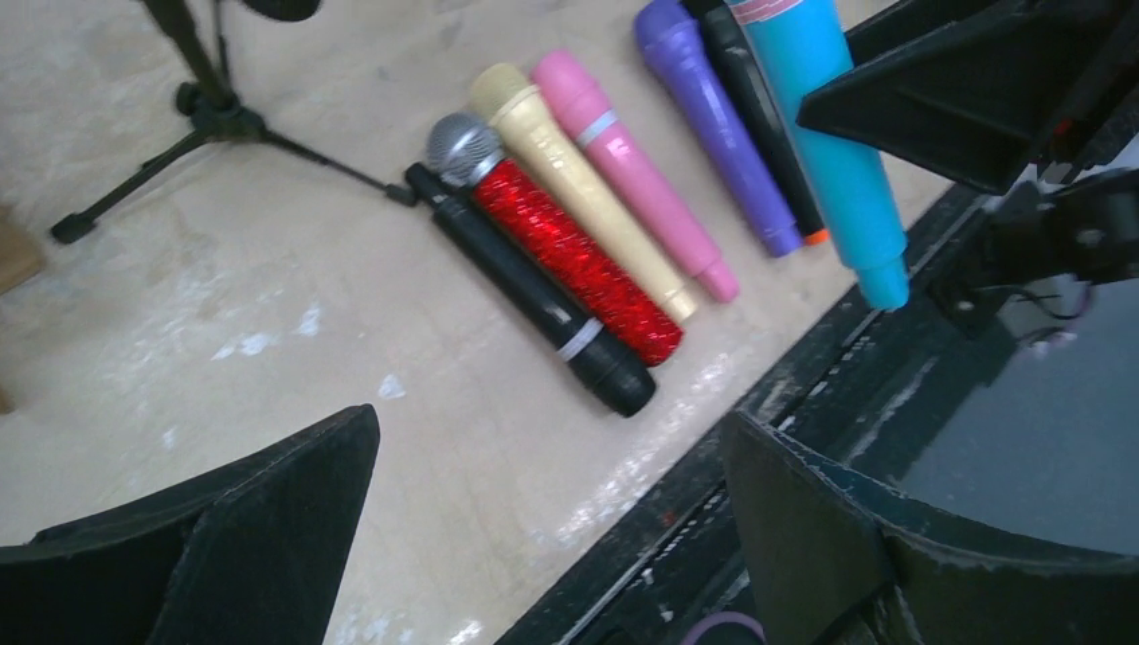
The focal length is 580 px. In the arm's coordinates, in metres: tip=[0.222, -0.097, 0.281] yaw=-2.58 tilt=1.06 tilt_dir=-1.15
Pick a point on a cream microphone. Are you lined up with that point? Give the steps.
Cream microphone: pixel (508, 104)
Spot straight below the gripper: (463, 435)
Offset right in the image ~ 0.016 m
Offset up in the image ~ 0.228 m
Image right, in the arm's axes = (cos(yaw), sin(yaw)) = (cos(-2.58), sin(-2.58)) = (-0.846, -0.533)
Image up, in the arm's axes = (-sin(yaw), cos(yaw)) = (0.533, -0.846)
Move = offset right * image right + offset up * image up = 0.016 * (-0.846, -0.533) + 0.228 * (0.533, -0.846) = (0.108, -0.201) m
New position = tip + move = (0.222, -0.097) + (0.108, -0.201) = (0.330, -0.298) m
Distance to move = sqrt(0.108**2 + (-0.201)**2) = 0.228 m
Lined up (within 0.02 m)? 0.228 >= 0.02, so no
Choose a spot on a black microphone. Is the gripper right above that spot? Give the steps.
Black microphone: pixel (599, 356)
Spot straight below the gripper: (463, 435)
Offset right in the image ~ 0.087 m
Offset up in the image ~ 0.054 m
Image right, in the arm's axes = (cos(yaw), sin(yaw)) = (cos(-2.58), sin(-2.58)) = (-0.846, -0.533)
Image up, in the arm's axes = (-sin(yaw), cos(yaw)) = (0.533, -0.846)
Move = offset right * image right + offset up * image up = 0.087 * (-0.846, -0.533) + 0.054 * (0.533, -0.846) = (-0.045, -0.092) m
New position = tip + move = (0.222, -0.097) + (-0.045, -0.092) = (0.177, -0.189) m
Distance to move = sqrt((-0.045)**2 + (-0.092)**2) = 0.102 m
Lined up (within 0.02 m)? 0.102 >= 0.02, so no
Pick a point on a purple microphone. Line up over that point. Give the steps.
Purple microphone: pixel (666, 27)
Spot straight below the gripper: (463, 435)
Offset right in the image ~ 0.139 m
Offset up in the image ~ 0.318 m
Image right, in the arm's axes = (cos(yaw), sin(yaw)) = (cos(-2.58), sin(-2.58)) = (-0.846, -0.533)
Image up, in the arm's axes = (-sin(yaw), cos(yaw)) = (0.533, -0.846)
Move = offset right * image right + offset up * image up = 0.139 * (-0.846, -0.533) + 0.318 * (0.533, -0.846) = (0.052, -0.343) m
New position = tip + move = (0.222, -0.097) + (0.052, -0.343) = (0.274, -0.440) m
Distance to move = sqrt(0.052**2 + (-0.343)**2) = 0.347 m
Lined up before the move (within 0.02 m)? 0.347 >= 0.02, so no
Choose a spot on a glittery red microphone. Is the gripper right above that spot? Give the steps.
Glittery red microphone: pixel (468, 160)
Spot straight below the gripper: (463, 435)
Offset right in the image ~ -0.010 m
Offset up in the image ~ 0.182 m
Image right, in the arm's axes = (cos(yaw), sin(yaw)) = (cos(-2.58), sin(-2.58)) = (-0.846, -0.533)
Image up, in the arm's axes = (-sin(yaw), cos(yaw)) = (0.533, -0.846)
Move = offset right * image right + offset up * image up = -0.010 * (-0.846, -0.533) + 0.182 * (0.533, -0.846) = (0.105, -0.149) m
New position = tip + move = (0.222, -0.097) + (0.105, -0.149) = (0.327, -0.246) m
Distance to move = sqrt(0.105**2 + (-0.149)**2) = 0.182 m
Lined up (within 0.02 m)? 0.182 >= 0.02, so no
